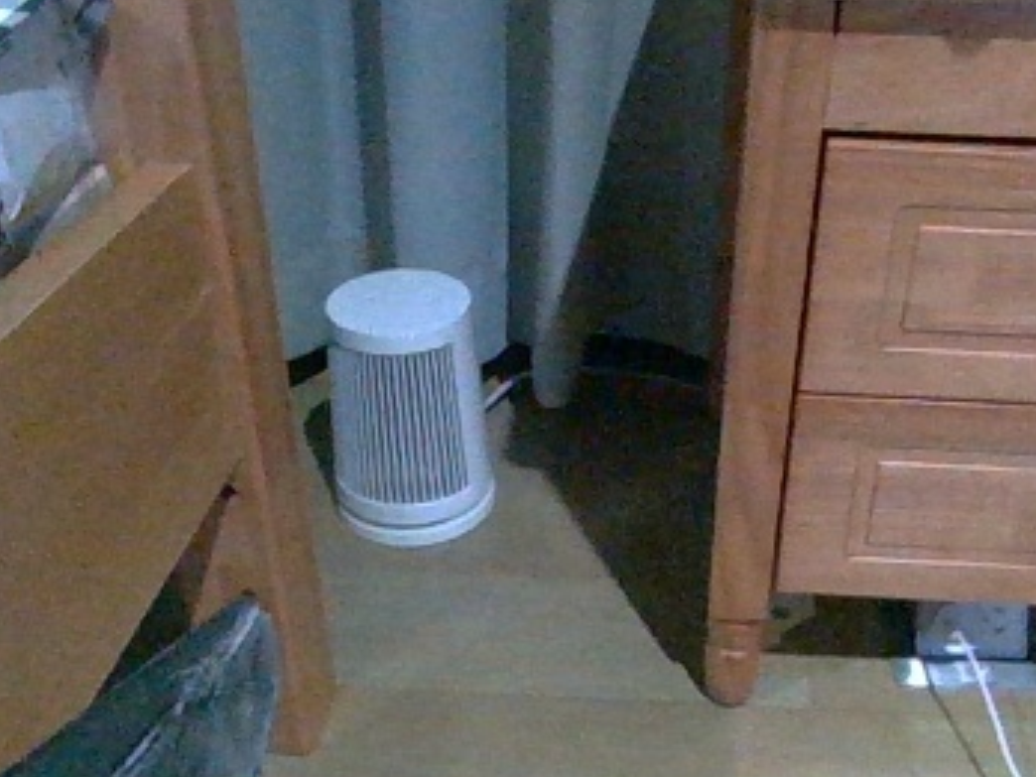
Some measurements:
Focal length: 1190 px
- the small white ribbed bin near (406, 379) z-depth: 86.5 cm
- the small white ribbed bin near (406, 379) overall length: 21.3 cm
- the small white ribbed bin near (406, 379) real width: 11.2 cm
